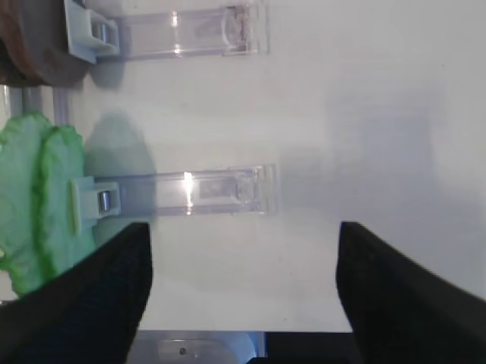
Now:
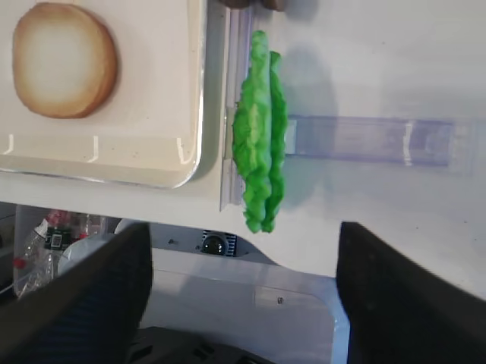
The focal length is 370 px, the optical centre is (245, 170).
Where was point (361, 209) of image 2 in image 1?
[191, 259]
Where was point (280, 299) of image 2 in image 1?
[183, 350]
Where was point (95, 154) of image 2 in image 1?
out of view
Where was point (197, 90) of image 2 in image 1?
hidden
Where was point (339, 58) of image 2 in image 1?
[148, 120]
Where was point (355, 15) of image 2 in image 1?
[156, 81]
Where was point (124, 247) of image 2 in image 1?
on the gripper
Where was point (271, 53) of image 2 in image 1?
[48, 129]
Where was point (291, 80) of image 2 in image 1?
[108, 143]
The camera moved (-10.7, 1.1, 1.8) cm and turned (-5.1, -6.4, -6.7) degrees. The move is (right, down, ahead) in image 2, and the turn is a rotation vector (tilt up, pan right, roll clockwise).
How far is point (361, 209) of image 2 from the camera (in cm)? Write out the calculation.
In image 1: (191, 259)
Lens distortion: small
Without the rotation = (191, 259) rotated by (5.1, 6.4, 6.7) degrees = (225, 220)
Parallax in x = 225 - 361 = -136 px
Pixels from centre = 225 - 245 = -20 px
Depth = (focal length * move right - pixels from centre * move ahead) / parallax = (370 * (-10.7) - (-20) * 1.8) / (-136) = (-3959 - (-36)) / (-136) = -3923 / (-136) = 28.8 cm
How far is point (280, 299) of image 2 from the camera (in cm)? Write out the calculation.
In image 1: (183, 350)
Lens distortion: small
Without the rotation = (183, 350) rotated by (5.1, 6.4, 6.7) degrees = (209, 303)
Parallax in x = 209 - 280 = -71 px
Pixels from centre = 209 - 245 = -36 px
Depth = (focal length * move right - pixels from centre * move ahead) / parallax = (370 * (-10.7) - (-36) * 1.8) / (-71) = (-3959 - (-64.8)) / (-71) = -3894.2 / (-71) = 54.8 cm
